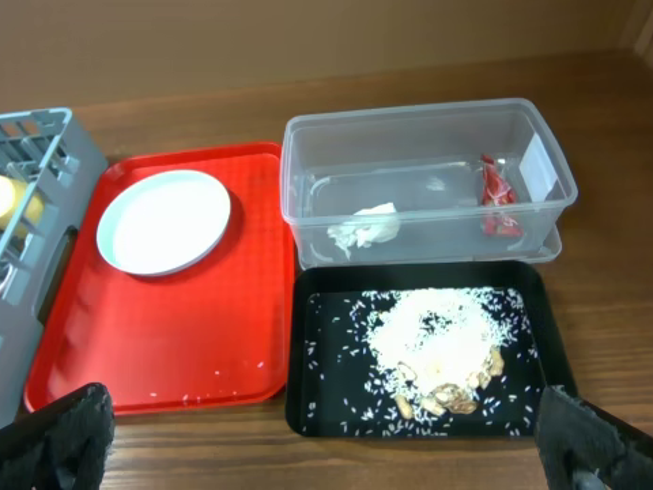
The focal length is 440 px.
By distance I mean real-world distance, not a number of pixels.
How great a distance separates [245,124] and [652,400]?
0.65m

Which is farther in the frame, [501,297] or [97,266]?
[97,266]

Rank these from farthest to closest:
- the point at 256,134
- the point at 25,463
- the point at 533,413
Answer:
the point at 256,134 > the point at 533,413 > the point at 25,463

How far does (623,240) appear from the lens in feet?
1.73

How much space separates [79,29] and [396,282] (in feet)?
2.19

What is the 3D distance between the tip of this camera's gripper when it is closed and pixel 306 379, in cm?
37.7

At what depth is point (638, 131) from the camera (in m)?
0.64

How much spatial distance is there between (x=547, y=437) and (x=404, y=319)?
1.313 ft

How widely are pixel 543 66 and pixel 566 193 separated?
0.41 meters

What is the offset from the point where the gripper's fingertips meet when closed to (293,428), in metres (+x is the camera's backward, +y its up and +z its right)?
(-0.320, -0.138, -0.031)

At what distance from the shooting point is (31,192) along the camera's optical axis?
1.752ft

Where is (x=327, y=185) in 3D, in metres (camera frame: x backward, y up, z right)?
(-0.626, 0.084, 0.001)

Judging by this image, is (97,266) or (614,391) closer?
(614,391)

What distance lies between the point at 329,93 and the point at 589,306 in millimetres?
526

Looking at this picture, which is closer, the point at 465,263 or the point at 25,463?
the point at 25,463

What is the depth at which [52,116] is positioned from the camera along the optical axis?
25.45 inches

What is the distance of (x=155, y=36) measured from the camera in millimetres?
735

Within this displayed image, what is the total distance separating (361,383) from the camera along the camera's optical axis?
1.472 ft

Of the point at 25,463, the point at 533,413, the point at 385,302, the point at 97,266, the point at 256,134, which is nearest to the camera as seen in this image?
the point at 25,463

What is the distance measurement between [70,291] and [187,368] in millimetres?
200

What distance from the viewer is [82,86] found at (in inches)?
31.60

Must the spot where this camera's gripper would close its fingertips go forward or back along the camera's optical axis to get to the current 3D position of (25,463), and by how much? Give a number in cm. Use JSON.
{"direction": "back", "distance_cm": 2.7}

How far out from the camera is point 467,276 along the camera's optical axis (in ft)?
1.63

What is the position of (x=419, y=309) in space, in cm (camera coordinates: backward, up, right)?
(-49.3, -7.2, 10.4)

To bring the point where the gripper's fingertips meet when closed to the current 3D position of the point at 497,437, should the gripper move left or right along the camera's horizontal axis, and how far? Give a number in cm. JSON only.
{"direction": "right", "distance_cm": 15.7}

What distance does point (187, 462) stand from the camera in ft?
1.38

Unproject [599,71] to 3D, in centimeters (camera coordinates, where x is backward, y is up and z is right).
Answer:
(-73.5, 29.1, 45.8)
